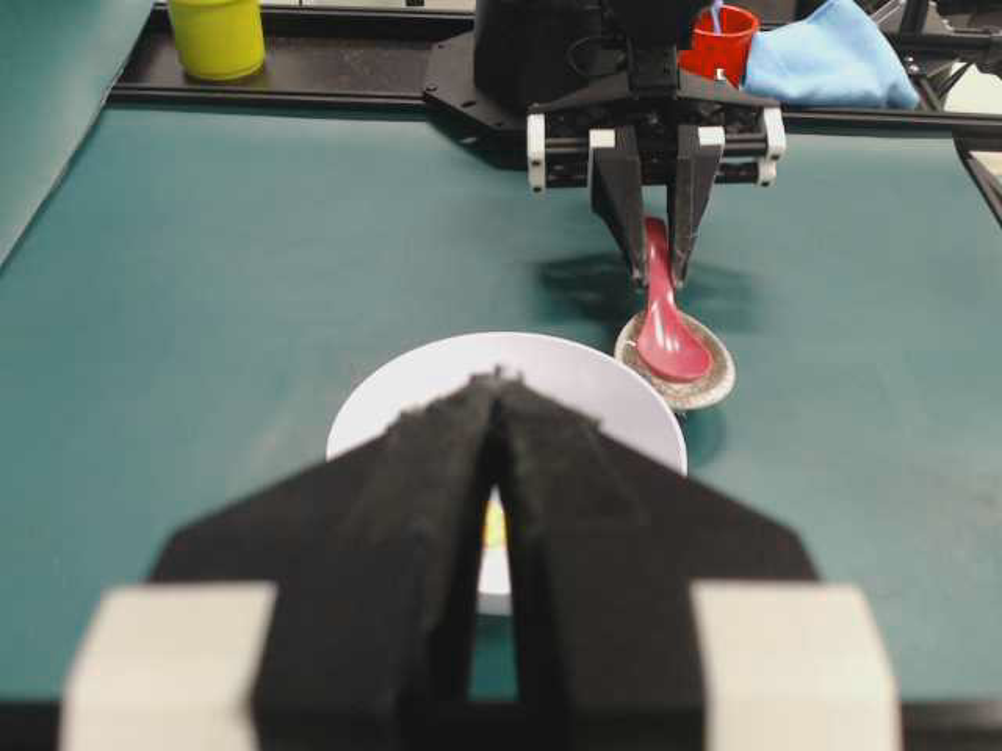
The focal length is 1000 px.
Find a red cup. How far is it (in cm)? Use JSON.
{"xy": [727, 39], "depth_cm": 76.9}
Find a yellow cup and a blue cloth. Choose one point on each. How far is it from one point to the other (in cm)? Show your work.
Yellow cup: at (216, 33), depth ≈ 78.2 cm
Blue cloth: at (830, 55), depth ≈ 82.1 cm
Offset across the image ≈ 49.7 cm
Depth offset = 82.1 − 78.2 = 3.9 cm
Total distance = √(offset across the image² + depth offset²) = √(49.7² + 3.9²) = 49.9 cm
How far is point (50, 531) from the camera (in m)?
0.458
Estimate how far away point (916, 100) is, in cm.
80.0
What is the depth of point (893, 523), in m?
0.468
